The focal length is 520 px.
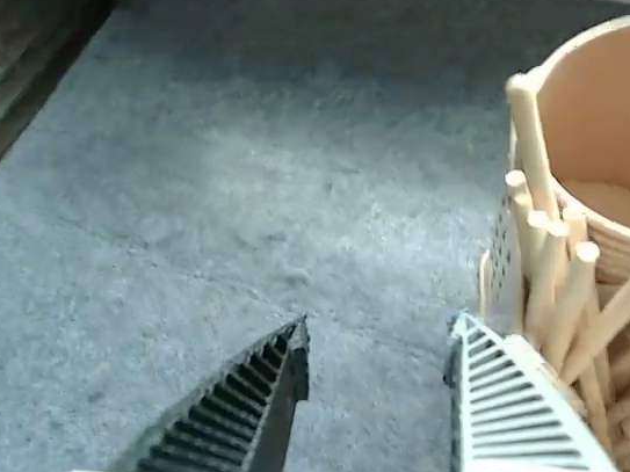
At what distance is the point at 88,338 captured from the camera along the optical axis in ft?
1.131

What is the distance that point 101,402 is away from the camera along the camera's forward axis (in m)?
0.324

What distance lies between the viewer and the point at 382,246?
330 millimetres

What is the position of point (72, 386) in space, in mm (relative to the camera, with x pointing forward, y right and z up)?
(332, -151, -94)

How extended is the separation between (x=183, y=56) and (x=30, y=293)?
21.9 cm

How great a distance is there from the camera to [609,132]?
192 mm

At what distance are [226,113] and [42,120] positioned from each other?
0.522 feet

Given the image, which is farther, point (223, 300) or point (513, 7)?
point (513, 7)

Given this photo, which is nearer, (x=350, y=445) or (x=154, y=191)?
(x=350, y=445)

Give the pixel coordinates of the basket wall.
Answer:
(500,252)

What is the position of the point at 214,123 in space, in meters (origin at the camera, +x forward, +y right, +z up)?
(0.402, -0.076, 0.085)

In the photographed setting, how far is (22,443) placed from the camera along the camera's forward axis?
0.323m

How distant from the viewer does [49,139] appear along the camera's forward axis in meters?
0.429

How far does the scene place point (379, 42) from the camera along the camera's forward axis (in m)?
0.405

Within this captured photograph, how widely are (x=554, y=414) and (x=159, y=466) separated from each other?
0.067m

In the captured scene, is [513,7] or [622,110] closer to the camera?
[622,110]

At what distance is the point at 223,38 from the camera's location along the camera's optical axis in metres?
0.440
